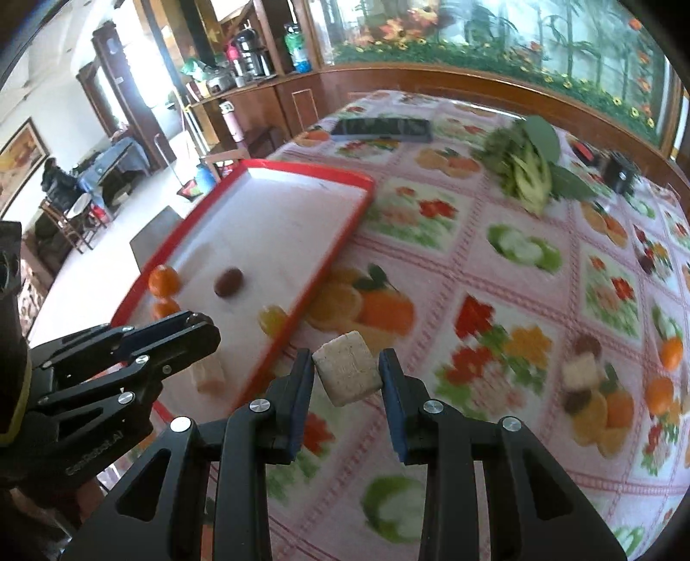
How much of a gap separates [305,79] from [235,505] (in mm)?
1502

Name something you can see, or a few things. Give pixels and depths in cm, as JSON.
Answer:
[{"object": "pale cube", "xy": [347, 373], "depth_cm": 10.3}, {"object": "tablecloth", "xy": [496, 268], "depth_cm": 20.9}]

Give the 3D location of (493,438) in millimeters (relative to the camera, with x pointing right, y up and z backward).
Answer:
(47, -47, -63)

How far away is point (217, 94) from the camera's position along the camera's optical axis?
118.1cm

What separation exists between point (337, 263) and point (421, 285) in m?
0.08

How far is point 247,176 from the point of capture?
0.34 m

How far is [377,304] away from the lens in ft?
0.70

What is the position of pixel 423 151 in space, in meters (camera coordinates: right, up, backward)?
(0.115, 0.194, -0.332)

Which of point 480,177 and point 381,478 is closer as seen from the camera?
point 381,478

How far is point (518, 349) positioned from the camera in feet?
0.55

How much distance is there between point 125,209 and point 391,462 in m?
3.58

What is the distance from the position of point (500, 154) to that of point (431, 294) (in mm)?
224

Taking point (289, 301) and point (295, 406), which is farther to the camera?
point (289, 301)

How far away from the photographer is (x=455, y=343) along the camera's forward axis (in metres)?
0.18

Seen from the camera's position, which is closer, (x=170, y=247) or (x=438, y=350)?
(x=438, y=350)

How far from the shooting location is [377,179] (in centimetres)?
30.7

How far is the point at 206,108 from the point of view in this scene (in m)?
1.41

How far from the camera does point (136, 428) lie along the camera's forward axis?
0.07 meters
